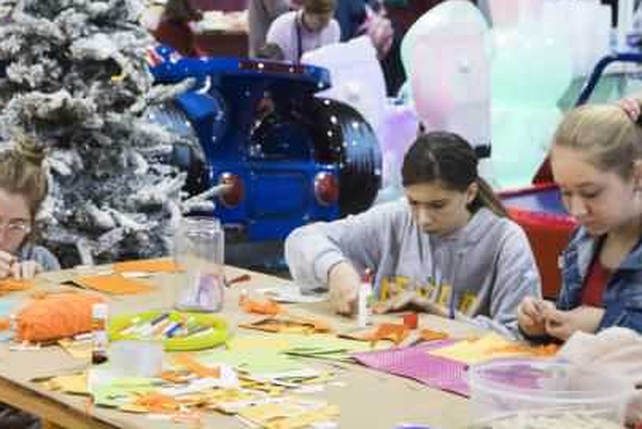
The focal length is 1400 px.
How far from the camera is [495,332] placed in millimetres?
3310

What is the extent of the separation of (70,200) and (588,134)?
2.46m

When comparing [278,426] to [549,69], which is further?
[549,69]

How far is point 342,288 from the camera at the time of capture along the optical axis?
11.3 feet

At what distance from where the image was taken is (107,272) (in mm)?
4022

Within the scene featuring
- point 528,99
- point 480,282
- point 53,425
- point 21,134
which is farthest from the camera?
point 528,99

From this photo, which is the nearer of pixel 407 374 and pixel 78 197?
pixel 407 374

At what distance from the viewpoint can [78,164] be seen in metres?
5.14

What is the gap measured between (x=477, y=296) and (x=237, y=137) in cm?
429

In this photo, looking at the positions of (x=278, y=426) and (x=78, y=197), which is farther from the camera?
(x=78, y=197)

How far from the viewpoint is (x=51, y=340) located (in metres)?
3.19

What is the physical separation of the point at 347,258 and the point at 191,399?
1.19m

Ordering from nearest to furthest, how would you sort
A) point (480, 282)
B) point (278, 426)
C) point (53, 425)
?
point (278, 426) < point (53, 425) < point (480, 282)

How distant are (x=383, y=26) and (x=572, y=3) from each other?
143 cm

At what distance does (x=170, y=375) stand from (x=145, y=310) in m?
0.61

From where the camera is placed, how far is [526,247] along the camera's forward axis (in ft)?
12.4

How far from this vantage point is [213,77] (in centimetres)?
778

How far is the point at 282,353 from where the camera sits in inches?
122

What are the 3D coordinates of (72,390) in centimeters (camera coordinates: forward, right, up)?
(277, -50, -35)

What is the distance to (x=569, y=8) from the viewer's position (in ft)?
35.0

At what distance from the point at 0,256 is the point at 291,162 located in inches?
169

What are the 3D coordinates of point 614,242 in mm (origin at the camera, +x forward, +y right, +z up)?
(3315, 673, -63)

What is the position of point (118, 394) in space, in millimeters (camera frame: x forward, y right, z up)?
(2730, -396, -353)
